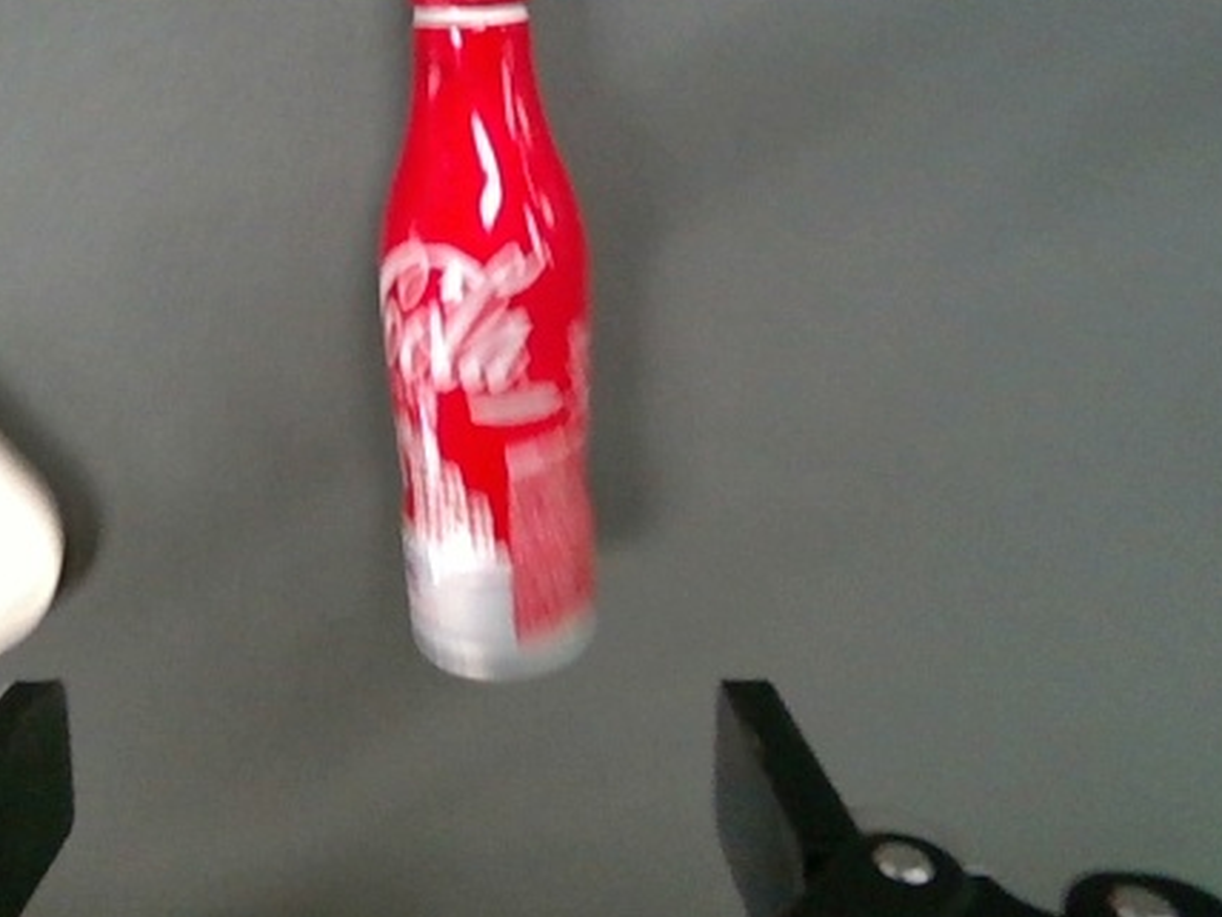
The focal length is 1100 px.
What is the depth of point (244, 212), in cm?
29.9
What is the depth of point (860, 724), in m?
0.36
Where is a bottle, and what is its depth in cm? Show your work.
Position in the image: (492, 355)
Endpoints: (381, 305), (589, 300)
Span in the image = √((589 - 381)² + (305 - 300)²) = 208 px
Actual span ≈ 5.1 cm
Distance from the camera = focal length · actual span / span in the image = 1100 · 5.1 / 208 = 27.0 cm
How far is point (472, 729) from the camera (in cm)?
35.3
